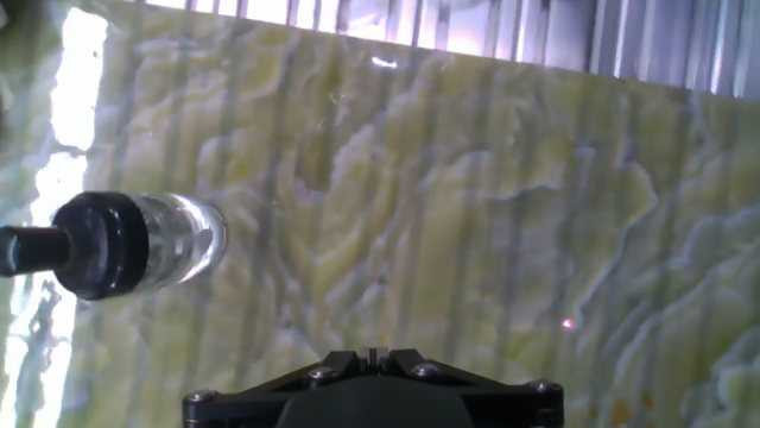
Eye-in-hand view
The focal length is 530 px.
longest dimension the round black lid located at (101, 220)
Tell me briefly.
It's about 6.0 centimeters long.
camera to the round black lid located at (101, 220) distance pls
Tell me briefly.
It's roughly 30.1 centimeters from the lens.
